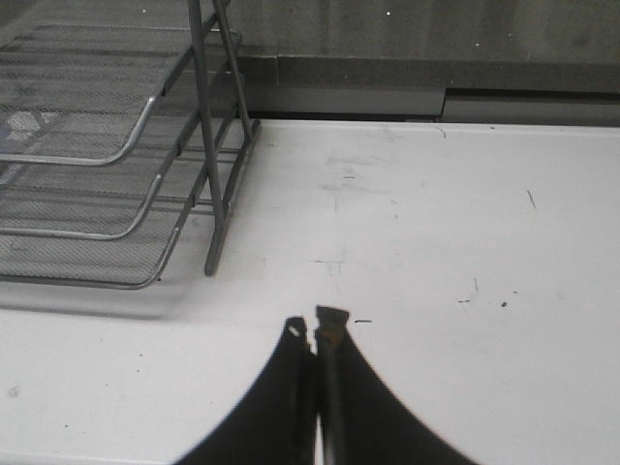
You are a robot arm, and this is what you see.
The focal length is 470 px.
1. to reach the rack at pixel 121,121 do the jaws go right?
no
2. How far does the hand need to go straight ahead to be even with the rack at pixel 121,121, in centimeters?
26.4 centimeters
